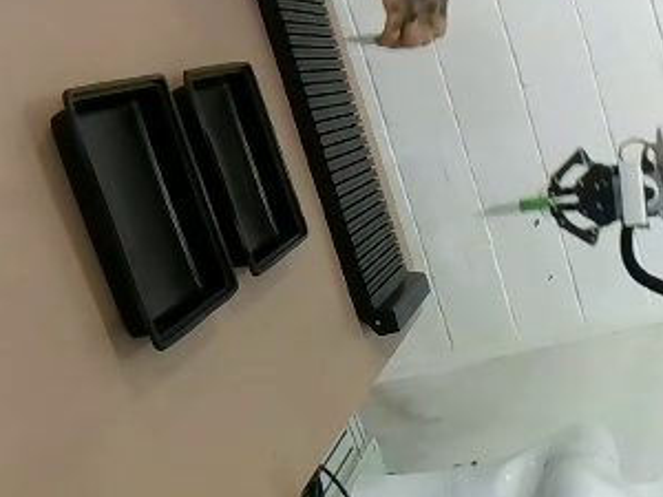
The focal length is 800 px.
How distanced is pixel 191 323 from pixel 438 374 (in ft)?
5.682

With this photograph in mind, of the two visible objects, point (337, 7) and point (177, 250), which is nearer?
point (177, 250)

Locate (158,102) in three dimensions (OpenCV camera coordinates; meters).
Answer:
(-0.140, -0.119, 0.629)

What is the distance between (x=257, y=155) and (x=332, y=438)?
303 millimetres

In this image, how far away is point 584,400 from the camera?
6.899 feet

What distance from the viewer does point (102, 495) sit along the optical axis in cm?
48.8

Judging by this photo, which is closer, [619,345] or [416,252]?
[619,345]

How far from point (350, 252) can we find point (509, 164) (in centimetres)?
124.5

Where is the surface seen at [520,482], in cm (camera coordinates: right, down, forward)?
(26.5, 32.8, 106.7)

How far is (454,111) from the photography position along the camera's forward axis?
211.7 centimetres

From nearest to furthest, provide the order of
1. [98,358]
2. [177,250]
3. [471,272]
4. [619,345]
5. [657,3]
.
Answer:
1. [98,358]
2. [177,250]
3. [657,3]
4. [619,345]
5. [471,272]

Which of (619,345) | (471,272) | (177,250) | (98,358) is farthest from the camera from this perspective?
(471,272)

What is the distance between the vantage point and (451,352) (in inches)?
89.31

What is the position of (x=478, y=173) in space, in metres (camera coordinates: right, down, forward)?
(0.393, -0.208, 2.134)

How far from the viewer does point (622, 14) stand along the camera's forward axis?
1.909 meters

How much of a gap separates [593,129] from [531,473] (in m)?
1.198

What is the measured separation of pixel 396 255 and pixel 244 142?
1.209 feet

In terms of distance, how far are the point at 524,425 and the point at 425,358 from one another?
13.75 inches

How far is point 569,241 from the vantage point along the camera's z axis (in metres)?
2.091

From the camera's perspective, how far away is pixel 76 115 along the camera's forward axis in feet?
1.710

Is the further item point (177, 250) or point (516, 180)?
point (516, 180)

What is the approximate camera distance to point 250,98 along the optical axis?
78.5 centimetres

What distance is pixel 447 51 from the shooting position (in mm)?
2084
